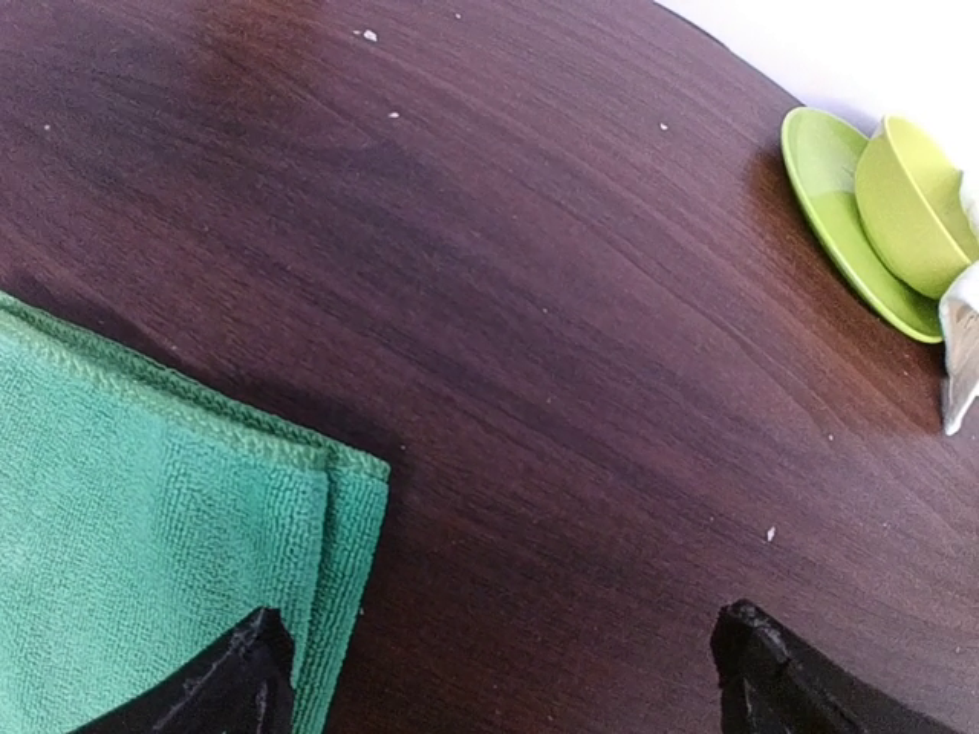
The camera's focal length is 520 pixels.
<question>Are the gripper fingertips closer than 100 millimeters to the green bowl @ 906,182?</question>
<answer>no</answer>
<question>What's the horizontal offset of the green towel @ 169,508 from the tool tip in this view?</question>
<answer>Centering the tool tip on the green towel @ 169,508 calls for a sideways translation of 3.0 inches left.</answer>
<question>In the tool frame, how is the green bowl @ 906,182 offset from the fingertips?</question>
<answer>The hand-frame displacement from the fingertips to the green bowl @ 906,182 is 7.4 inches right, 3.6 inches up and 5.3 inches forward.</answer>
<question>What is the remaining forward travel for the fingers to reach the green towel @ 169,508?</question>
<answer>The axial distance from the jaws to the green towel @ 169,508 is 0.6 inches.</answer>
